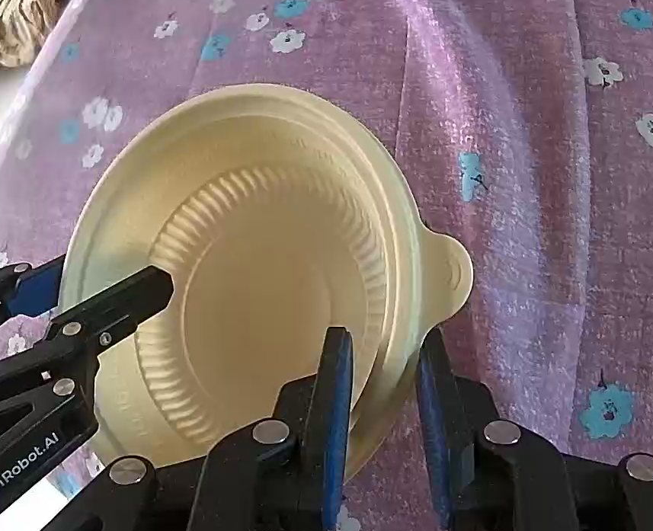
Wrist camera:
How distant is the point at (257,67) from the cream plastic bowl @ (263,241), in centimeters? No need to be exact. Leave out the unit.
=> 13
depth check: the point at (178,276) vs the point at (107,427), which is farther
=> point at (178,276)
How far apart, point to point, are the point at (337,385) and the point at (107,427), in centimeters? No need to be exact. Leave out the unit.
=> 11
